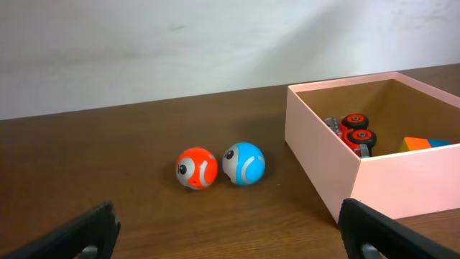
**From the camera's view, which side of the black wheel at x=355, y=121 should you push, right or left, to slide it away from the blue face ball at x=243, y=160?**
Left.

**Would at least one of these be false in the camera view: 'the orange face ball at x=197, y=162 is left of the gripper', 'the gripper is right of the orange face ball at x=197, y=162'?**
No.

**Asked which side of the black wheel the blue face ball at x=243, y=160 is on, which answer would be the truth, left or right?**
Left.

